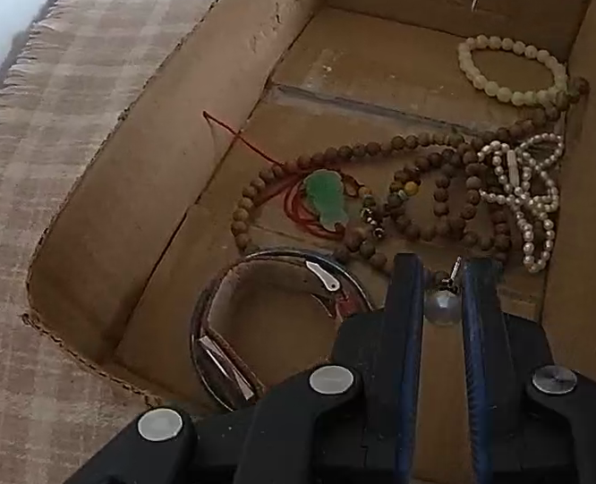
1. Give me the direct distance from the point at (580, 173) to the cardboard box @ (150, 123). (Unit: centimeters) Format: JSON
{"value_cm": 17.5}
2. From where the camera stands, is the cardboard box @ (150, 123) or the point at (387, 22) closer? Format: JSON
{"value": "cardboard box @ (150, 123)"}
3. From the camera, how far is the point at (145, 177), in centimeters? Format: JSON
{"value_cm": 21.1}
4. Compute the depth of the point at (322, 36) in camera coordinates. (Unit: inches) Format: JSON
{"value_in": 11.7}
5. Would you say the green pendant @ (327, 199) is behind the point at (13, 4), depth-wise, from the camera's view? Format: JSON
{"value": false}
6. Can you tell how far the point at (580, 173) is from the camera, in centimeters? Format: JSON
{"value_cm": 20.4}
